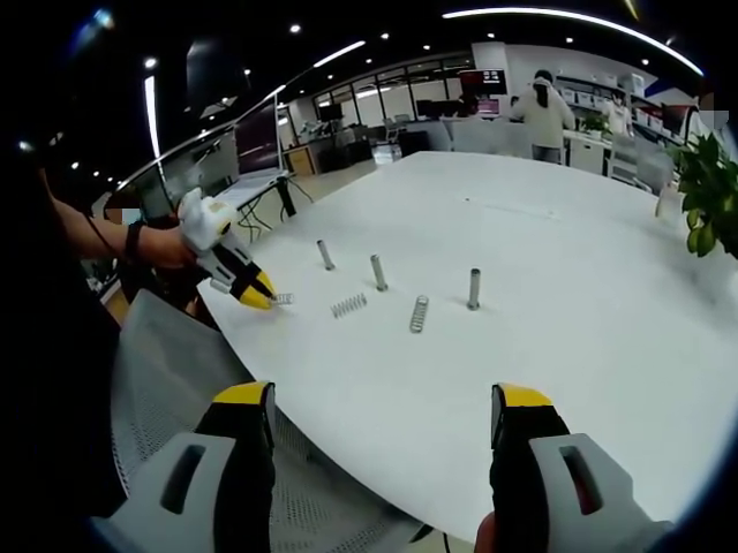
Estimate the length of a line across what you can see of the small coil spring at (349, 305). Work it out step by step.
True size ~ 5.4 cm
Edge pixels: (332, 313), (366, 298)
Size in the image = sqrt((366 - 332)**2 + (313 - 298)**2) = 37 px
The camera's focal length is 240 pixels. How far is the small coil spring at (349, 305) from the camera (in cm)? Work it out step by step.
Distance = focal length * true size / size in the image = 240 * 5.4 / 37 = 35.0 cm
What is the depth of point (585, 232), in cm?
36.8
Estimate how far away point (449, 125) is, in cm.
208.8
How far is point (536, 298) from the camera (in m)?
0.283
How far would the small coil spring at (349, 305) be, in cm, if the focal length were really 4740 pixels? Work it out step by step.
Distance = focal length * true size / size in the image = 4740 * 5.4 / 37 = 691.8 cm
